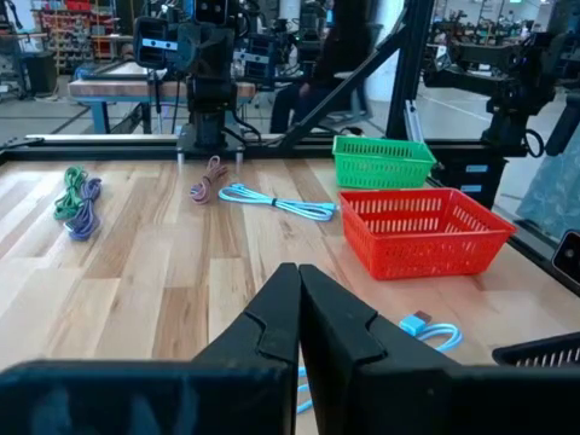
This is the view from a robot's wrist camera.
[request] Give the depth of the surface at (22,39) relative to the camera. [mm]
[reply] 3968
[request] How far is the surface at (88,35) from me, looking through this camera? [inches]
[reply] 163.5
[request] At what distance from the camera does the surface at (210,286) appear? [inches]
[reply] 15.0
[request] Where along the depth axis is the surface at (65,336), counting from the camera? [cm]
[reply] 30.6
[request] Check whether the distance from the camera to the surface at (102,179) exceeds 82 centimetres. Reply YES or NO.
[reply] NO
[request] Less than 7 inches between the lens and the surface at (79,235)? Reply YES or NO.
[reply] NO
